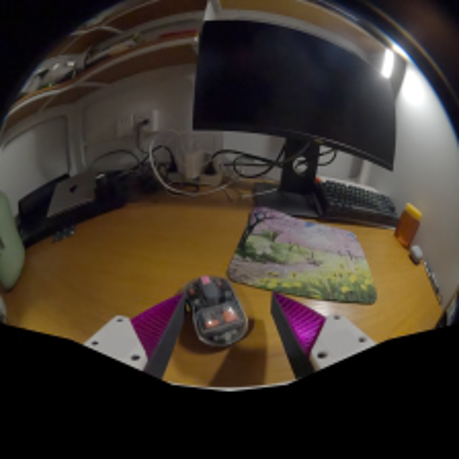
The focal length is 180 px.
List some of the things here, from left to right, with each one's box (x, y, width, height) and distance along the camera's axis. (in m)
1. small white object: [84, 316, 64, 55]; 0.071 m
2. white wall socket: [117, 115, 16, 22]; 0.503 m
3. white wall socket: [133, 109, 27, 24]; 0.498 m
4. floral mouse pad: [227, 207, 150, 96]; 0.300 m
5. small white object: [309, 314, 66, 57]; 0.070 m
6. black keyboard: [318, 180, 82, 47]; 0.390 m

